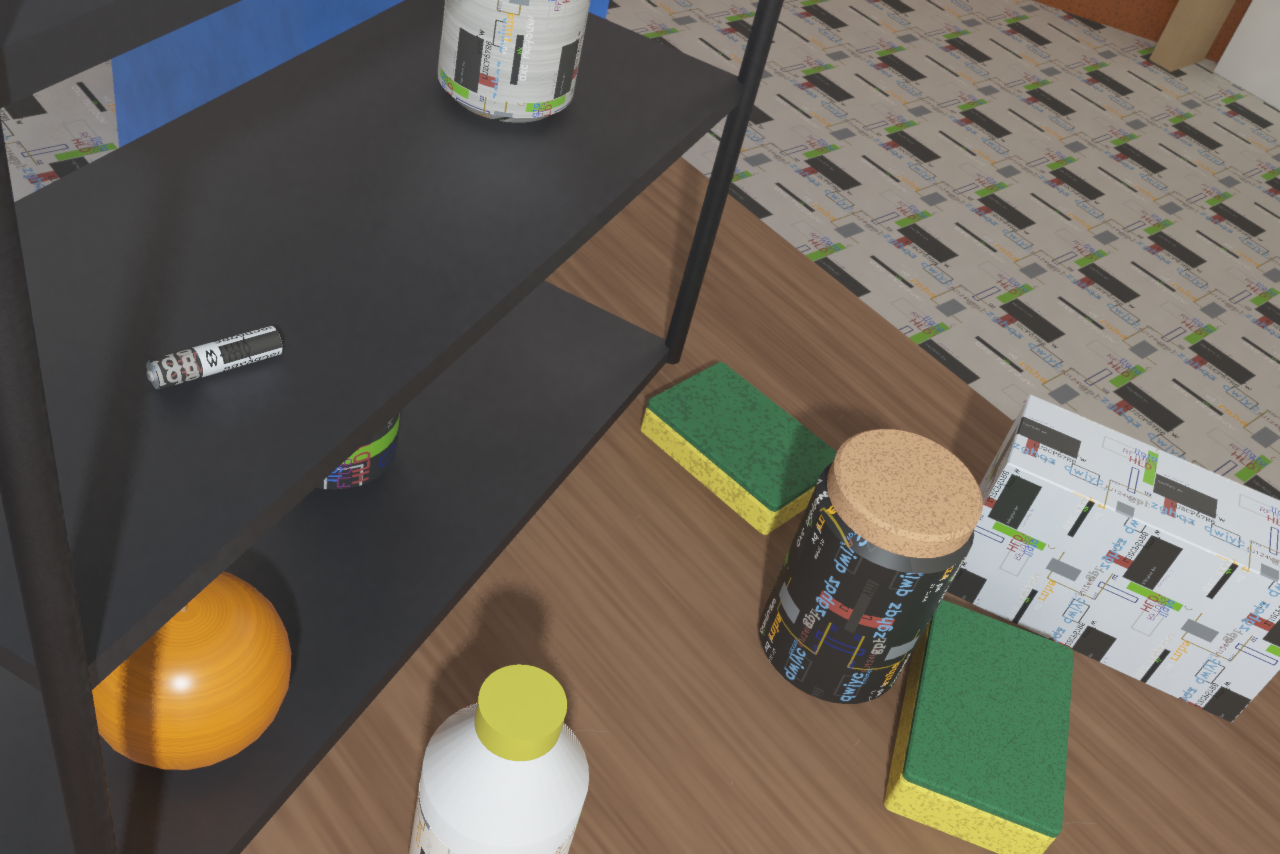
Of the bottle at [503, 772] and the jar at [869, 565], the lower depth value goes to the bottle.
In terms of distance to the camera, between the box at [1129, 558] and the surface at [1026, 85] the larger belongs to the surface at [1026, 85].
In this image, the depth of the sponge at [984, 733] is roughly 59.5 cm.
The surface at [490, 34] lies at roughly 55.8 cm from the camera.
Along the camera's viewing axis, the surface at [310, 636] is 58.5 cm out.
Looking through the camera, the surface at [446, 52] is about 58.1 cm away.
